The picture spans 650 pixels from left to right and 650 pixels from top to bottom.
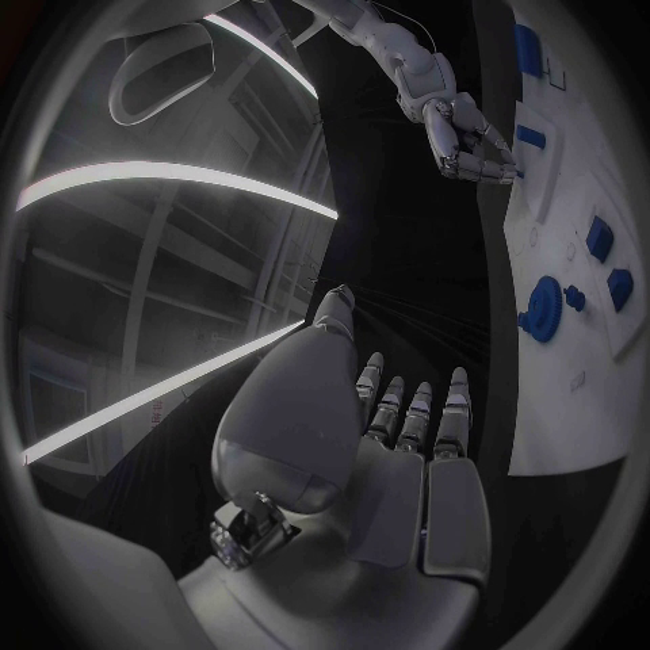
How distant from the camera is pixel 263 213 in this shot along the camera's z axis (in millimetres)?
2163

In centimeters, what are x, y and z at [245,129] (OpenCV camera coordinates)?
(-101.6, -196.6, 165.1)

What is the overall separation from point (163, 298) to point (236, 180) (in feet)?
4.008

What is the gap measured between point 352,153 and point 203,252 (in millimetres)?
1665

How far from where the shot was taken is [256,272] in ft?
7.496

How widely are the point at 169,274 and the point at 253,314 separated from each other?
104.5 centimetres

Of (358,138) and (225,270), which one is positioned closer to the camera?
(358,138)

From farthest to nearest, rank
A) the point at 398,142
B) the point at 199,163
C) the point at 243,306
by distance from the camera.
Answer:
the point at 243,306 > the point at 199,163 > the point at 398,142

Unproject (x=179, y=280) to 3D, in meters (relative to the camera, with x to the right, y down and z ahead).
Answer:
(-1.577, -0.385, 1.560)

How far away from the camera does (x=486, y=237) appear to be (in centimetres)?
35.3

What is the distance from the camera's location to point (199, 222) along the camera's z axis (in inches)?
63.90

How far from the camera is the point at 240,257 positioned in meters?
2.084

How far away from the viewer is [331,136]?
3.539 ft

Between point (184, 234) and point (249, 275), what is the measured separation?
0.869 metres

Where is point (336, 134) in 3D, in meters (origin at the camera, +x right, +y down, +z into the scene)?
(0.067, -1.106, 1.050)

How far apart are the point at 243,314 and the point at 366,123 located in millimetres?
2084

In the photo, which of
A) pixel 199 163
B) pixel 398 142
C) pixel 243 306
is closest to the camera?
pixel 398 142

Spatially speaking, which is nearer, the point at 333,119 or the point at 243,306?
the point at 333,119

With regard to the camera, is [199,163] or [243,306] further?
[243,306]

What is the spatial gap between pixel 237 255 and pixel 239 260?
0.191 ft

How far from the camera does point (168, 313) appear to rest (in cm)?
156.8

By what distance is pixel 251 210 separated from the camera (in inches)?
80.04

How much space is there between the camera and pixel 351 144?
3.417 ft
